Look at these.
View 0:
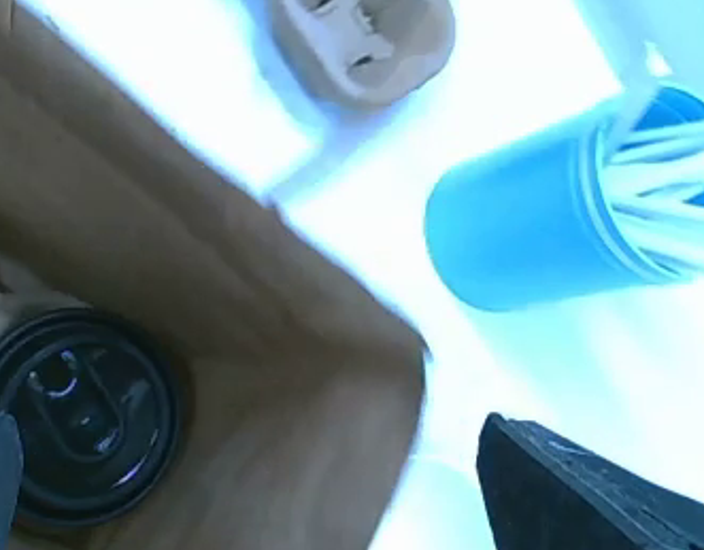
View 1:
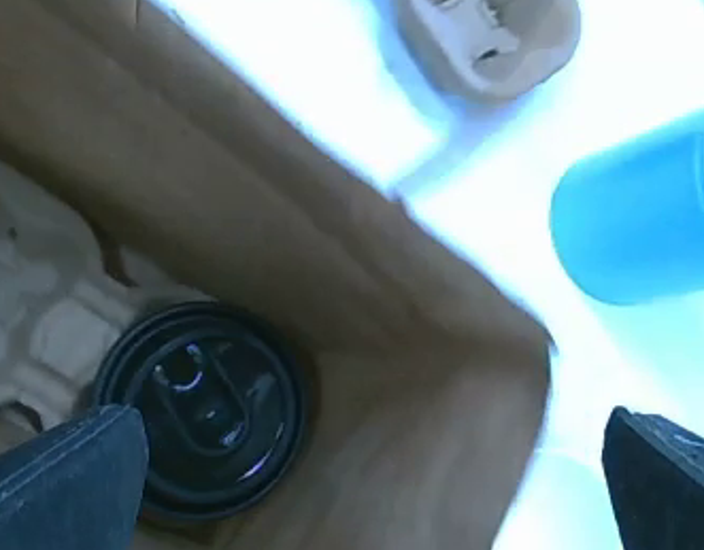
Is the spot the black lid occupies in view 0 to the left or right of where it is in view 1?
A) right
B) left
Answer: B
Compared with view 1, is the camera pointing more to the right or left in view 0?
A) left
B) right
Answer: B
